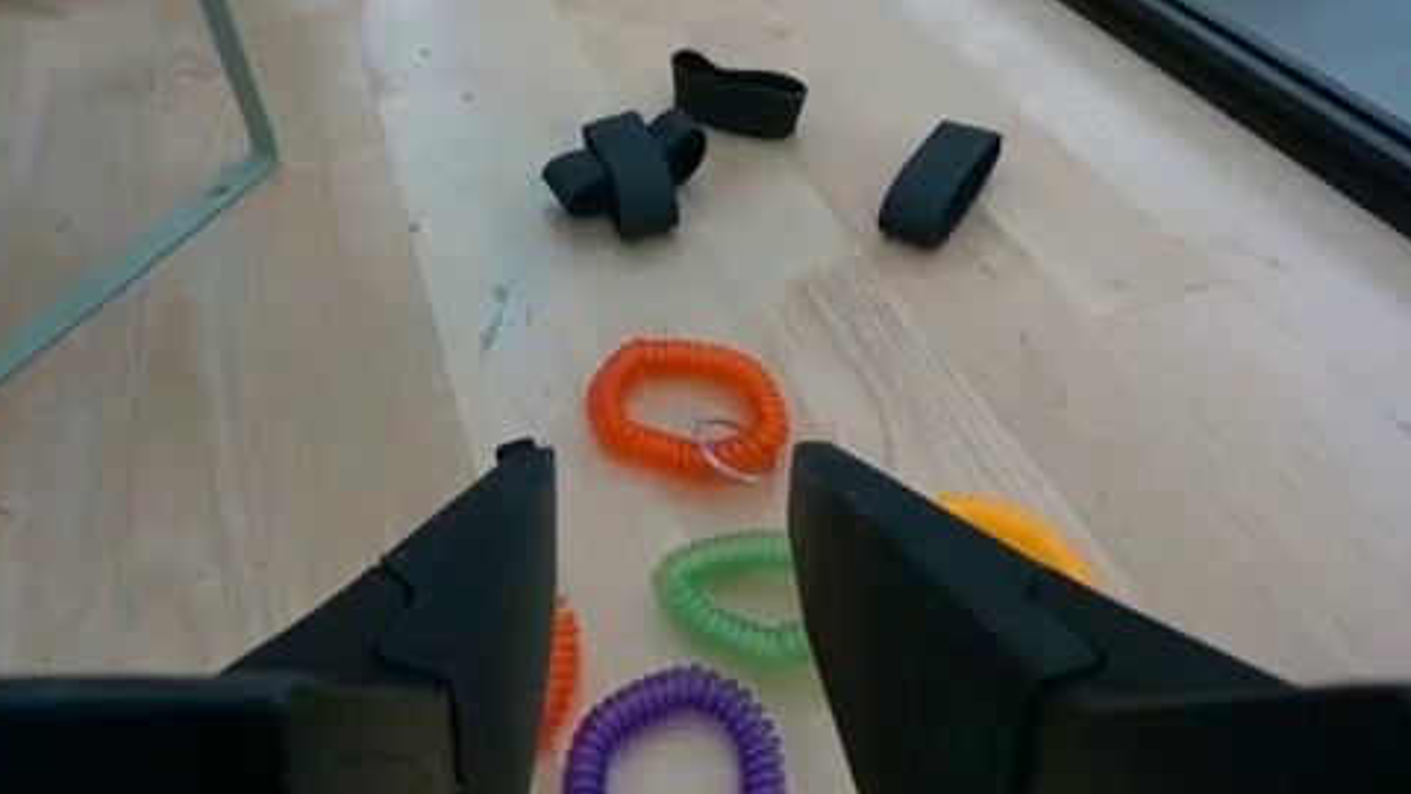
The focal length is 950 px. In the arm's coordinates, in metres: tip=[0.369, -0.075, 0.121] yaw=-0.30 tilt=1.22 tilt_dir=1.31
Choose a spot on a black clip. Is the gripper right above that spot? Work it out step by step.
Black clip: at (615, 180)
Spot straight below the gripper: below the picture
Offset right in the picture ≈ -0.007 m
Offset up in the picture ≈ 0.200 m
Picture right, in the arm's axes = (cos(yaw), sin(yaw)) = (cos(-0.30), sin(-0.30)) = (0.955, -0.296)
Picture up, in the arm's axes = (-sin(yaw), cos(yaw)) = (0.296, 0.955)
Move = offset right × picture right + offset up × picture up = -0.007 × (0.955, -0.296) + 0.200 × (0.296, 0.955) = (0.053, 0.193) m
New position = tip + move = (0.369, -0.075) + (0.053, 0.193) = (0.422, 0.118) m
Length of the move = √(0.053² + 0.193²) = 0.200 m
Lined up (within 0.02 m)? 0.200 ≥ 0.02, so no
